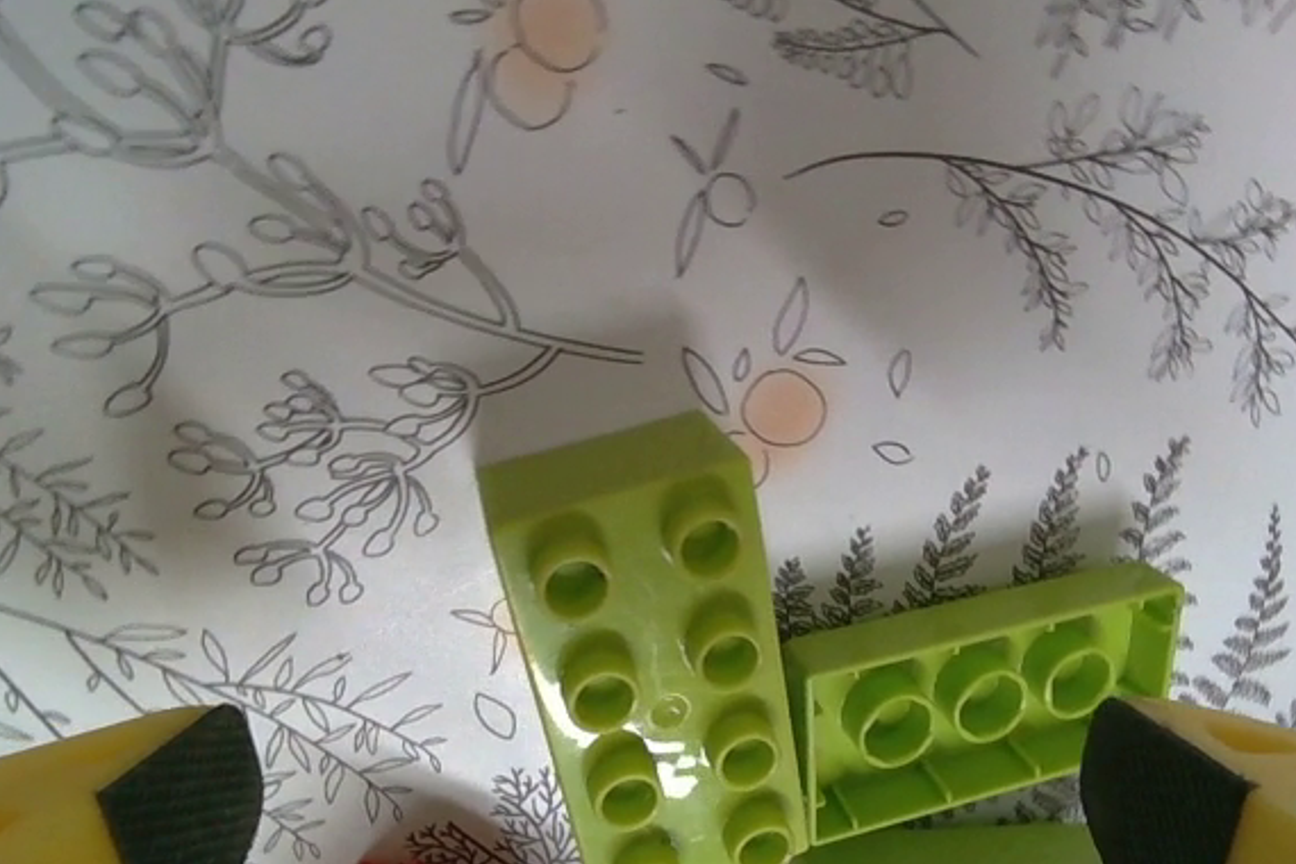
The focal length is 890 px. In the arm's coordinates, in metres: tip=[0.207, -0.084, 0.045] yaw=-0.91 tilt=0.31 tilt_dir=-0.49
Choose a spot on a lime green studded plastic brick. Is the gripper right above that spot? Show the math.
Lime green studded plastic brick: pixel (626, 533)
Spot straight below the gripper: (624, 650)
Error right in the picture: about 0.001 m
Error up in the picture: about 0.016 m
Picture right, in the arm's axes = (cos(yaw), sin(yaw)) = (cos(-0.91), sin(-0.91)) = (0.614, -0.790)
Picture up, in the arm's axes = (-sin(yaw), cos(yaw)) = (0.790, 0.614)
Move = error right * picture right + error up * picture up = 0.001 * (0.614, -0.790) + 0.016 * (0.790, 0.614) = (0.013, 0.009) m
Target = tip + move = (0.207, -0.084) + (0.013, 0.009) = (0.220, -0.075) m
Distance to move = sqrt(0.013^2 + 0.009^2) = 0.016 m
Lined up (within 0.02 m)? 0.016 < 0.02, so yes
